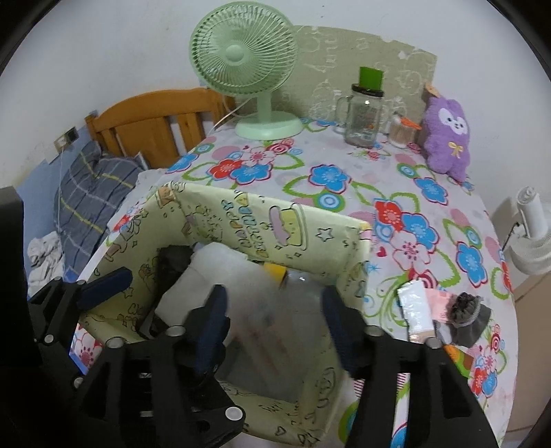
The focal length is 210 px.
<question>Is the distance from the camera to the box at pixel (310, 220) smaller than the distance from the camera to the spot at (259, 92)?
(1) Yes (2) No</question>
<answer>(1) Yes</answer>
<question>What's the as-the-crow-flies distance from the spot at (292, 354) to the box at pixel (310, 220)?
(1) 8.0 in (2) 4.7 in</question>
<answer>(2) 4.7 in</answer>
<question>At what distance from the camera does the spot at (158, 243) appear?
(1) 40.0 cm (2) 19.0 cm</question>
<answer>(2) 19.0 cm</answer>
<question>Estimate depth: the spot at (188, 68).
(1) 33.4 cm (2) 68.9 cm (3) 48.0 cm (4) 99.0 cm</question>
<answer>(3) 48.0 cm</answer>
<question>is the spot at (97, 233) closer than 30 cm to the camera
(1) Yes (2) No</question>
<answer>(2) No</answer>
